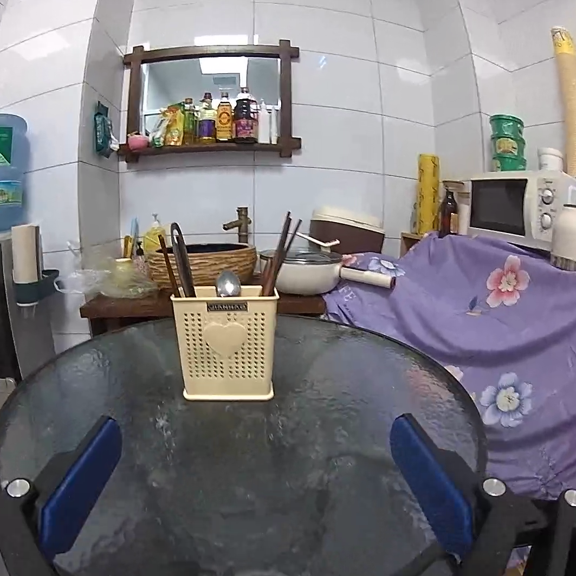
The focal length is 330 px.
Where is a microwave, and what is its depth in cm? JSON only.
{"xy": [512, 206], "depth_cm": 79.5}
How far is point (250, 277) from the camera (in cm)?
117.8
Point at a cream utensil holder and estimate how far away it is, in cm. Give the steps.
Position in the image: (223, 335)
Edges: (178, 342), (273, 342)
Apparent size = 273 - 178 = 95 px
Physical size ≈ 13.4 cm
Depth = focal length × physical size / apparent size = 330 × 13.4 / 95 = 46.5 cm
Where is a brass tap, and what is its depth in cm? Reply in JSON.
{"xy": [241, 223], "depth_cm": 131.2}
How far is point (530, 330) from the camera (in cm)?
59.9
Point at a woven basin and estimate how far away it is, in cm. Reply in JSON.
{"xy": [208, 259], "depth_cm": 101.0}
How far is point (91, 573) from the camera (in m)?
0.20
